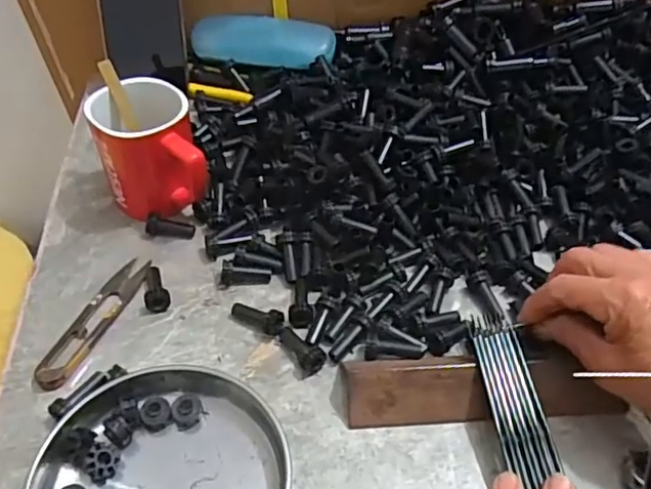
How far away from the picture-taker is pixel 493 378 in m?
0.38

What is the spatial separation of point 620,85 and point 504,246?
0.25m

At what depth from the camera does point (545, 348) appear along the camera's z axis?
40.1 centimetres

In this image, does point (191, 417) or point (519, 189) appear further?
point (519, 189)

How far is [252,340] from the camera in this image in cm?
42.6

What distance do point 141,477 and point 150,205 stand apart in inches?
9.05

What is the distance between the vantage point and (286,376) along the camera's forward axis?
40.6cm

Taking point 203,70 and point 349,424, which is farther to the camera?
point 203,70

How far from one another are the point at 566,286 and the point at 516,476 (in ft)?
0.38

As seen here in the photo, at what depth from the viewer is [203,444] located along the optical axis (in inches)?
14.68

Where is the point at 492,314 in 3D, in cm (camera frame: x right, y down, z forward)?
(12.4, 5.2, 44.8)

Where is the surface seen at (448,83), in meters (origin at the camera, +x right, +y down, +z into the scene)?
(0.123, -0.160, 0.604)

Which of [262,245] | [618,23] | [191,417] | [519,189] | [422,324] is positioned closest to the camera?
[191,417]

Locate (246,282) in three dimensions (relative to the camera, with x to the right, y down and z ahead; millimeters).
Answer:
(-61, 29, 461)

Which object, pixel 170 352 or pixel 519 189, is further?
pixel 519 189

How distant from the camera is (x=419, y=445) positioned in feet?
1.23

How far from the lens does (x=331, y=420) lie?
385 mm

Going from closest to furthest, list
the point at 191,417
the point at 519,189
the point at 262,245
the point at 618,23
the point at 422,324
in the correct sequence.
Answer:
the point at 191,417, the point at 422,324, the point at 262,245, the point at 519,189, the point at 618,23

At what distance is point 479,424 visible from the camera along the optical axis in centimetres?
38.4

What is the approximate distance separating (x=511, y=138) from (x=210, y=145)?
274mm

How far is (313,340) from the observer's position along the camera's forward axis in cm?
42.0

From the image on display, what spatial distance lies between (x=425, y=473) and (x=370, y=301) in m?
0.13

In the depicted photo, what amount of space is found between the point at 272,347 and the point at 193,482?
0.347 ft
